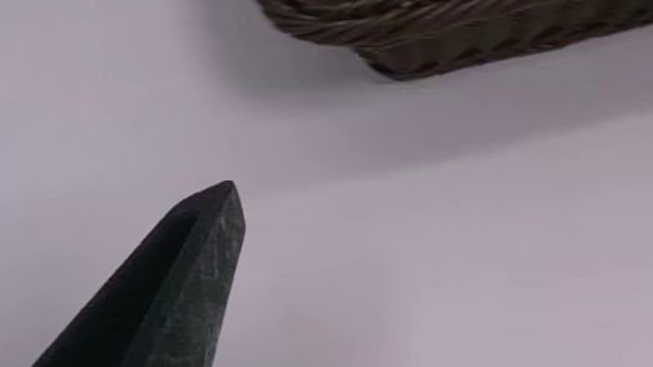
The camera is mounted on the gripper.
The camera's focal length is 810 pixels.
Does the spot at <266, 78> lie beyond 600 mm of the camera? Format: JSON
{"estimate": false}
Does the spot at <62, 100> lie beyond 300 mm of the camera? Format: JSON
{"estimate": true}
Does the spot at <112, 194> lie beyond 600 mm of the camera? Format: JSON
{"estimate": false}
